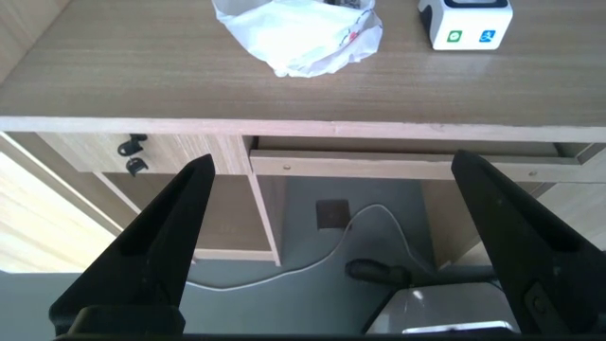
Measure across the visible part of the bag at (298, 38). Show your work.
True size: about 20.1 cm
Edges: (236, 38), (381, 38)
Size in the image = 381 - 236 = 145 px
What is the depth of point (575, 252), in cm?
7.8
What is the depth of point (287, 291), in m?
0.956
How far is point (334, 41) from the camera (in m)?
0.391
